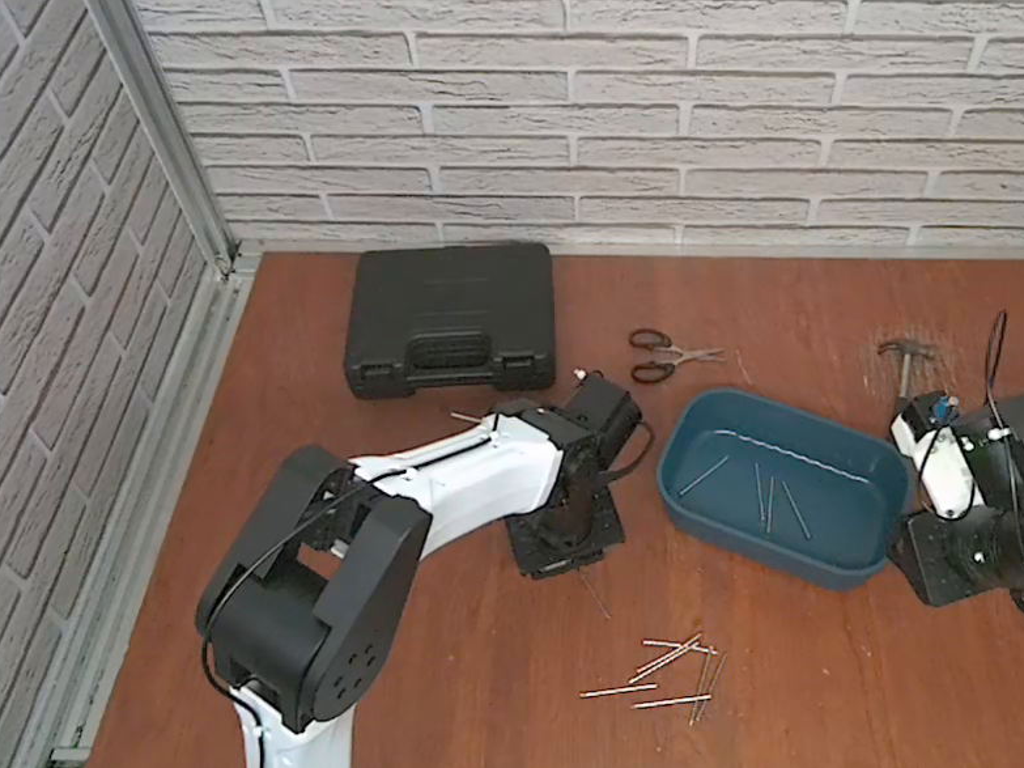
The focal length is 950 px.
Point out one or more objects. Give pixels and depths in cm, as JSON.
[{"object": "black handled scissors", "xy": [653, 339], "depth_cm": 114.1}, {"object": "black plastic tool case", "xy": [470, 313], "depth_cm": 110.6}]
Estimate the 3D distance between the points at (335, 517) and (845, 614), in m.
0.559
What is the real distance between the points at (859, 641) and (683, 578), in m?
0.179
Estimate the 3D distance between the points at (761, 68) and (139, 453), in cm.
83.2
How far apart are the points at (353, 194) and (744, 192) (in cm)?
49.8
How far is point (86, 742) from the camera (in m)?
0.858
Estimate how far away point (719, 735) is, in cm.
85.4
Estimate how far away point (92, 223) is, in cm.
97.7
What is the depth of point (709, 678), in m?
0.881
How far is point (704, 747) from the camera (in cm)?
84.8
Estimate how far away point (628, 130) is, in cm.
112.8
